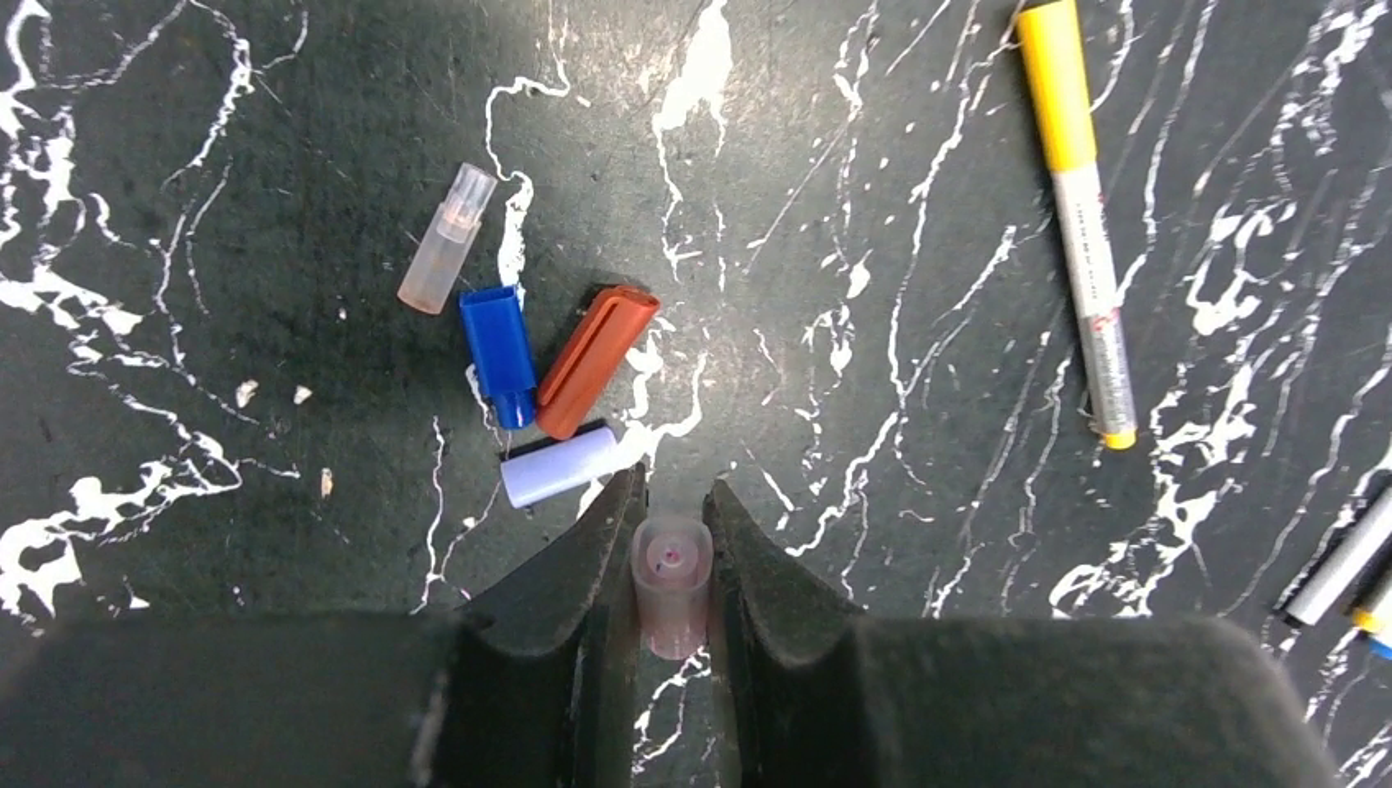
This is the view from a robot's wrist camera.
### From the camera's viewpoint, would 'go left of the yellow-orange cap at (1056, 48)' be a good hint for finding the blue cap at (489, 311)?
yes

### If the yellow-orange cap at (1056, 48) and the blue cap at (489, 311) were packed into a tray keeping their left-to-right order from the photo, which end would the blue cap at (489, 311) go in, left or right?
left

